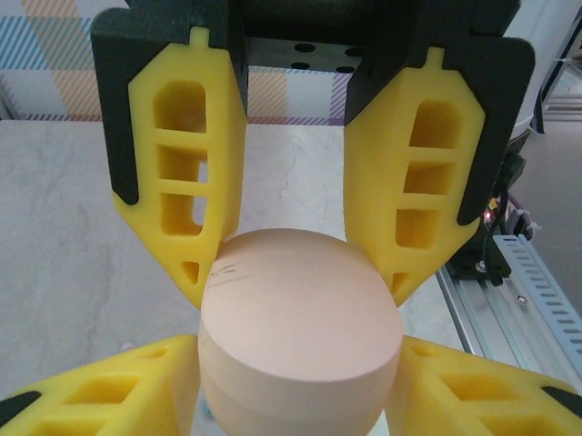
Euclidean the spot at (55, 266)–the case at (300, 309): 43 centimeters
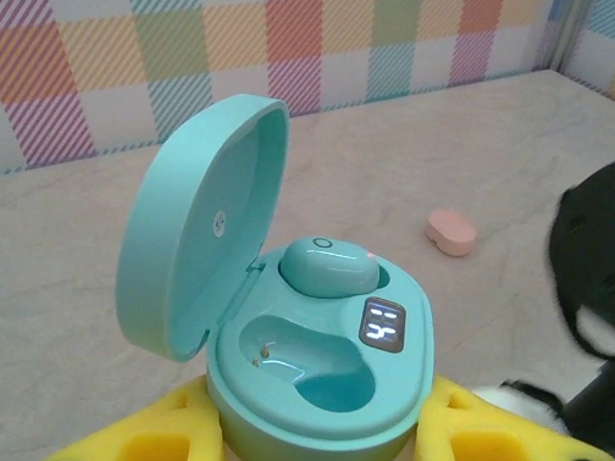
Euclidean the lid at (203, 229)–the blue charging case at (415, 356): 4 centimeters
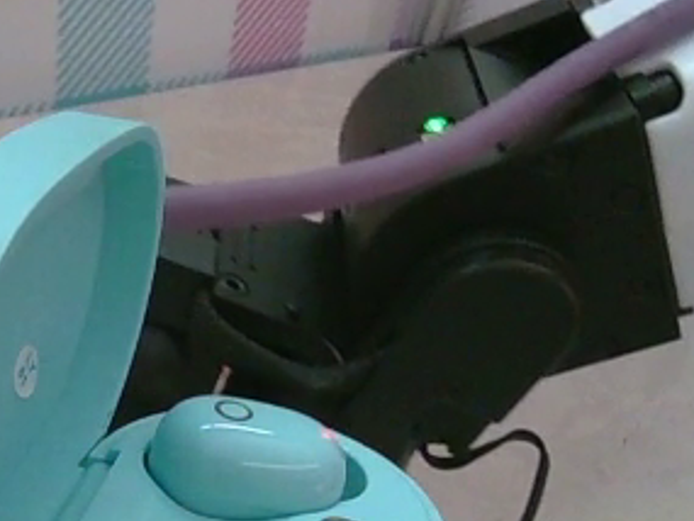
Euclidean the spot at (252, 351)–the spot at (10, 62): 57 centimeters
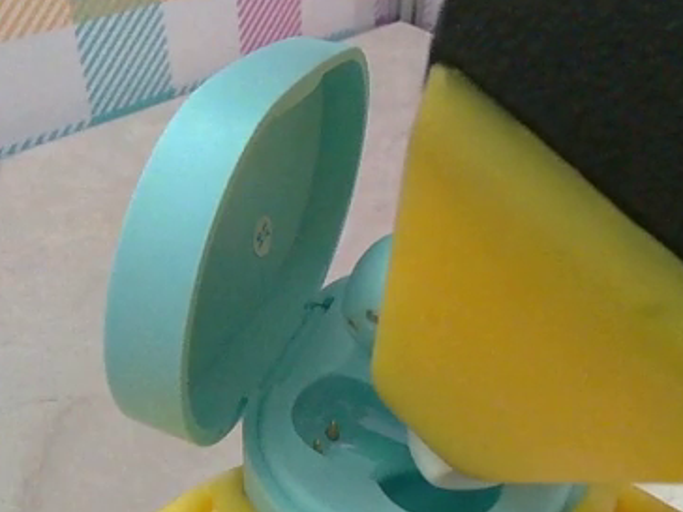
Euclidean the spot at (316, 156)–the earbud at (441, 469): 5 centimeters
